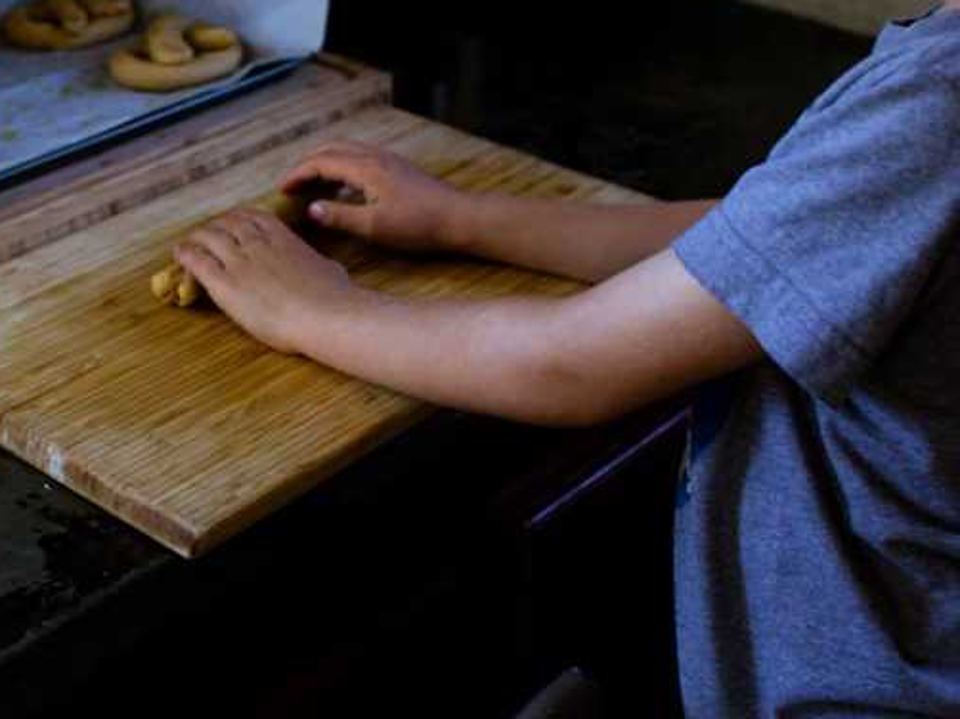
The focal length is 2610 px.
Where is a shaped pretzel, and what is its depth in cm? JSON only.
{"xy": [176, 56], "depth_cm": 172.0}
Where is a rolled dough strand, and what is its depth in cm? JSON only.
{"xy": [280, 207], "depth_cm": 157.1}
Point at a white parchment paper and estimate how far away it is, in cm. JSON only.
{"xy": [67, 85], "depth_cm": 174.7}
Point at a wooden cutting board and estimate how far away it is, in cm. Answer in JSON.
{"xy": [173, 366], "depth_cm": 143.7}
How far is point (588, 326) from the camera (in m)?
1.349
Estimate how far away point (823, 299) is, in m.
1.265
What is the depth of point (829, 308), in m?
1.264
